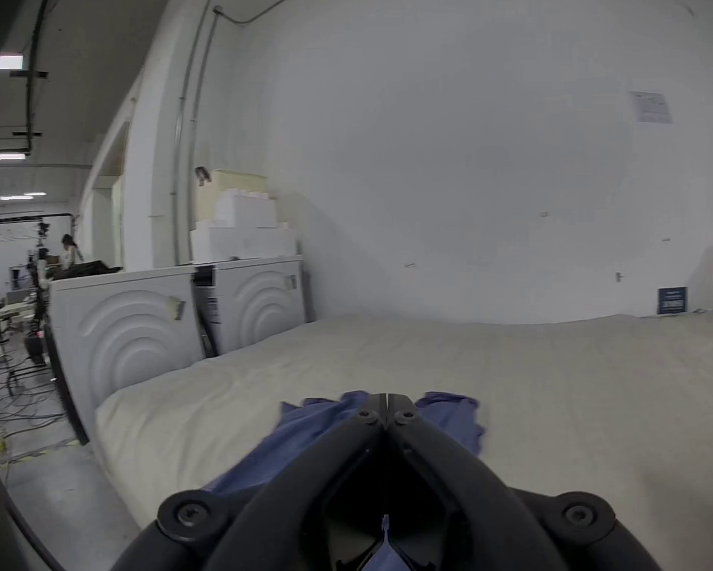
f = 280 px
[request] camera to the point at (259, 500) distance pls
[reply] 0.05 m
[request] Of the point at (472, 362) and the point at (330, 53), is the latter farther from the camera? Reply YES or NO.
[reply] YES
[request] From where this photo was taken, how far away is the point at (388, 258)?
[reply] 1.41 m
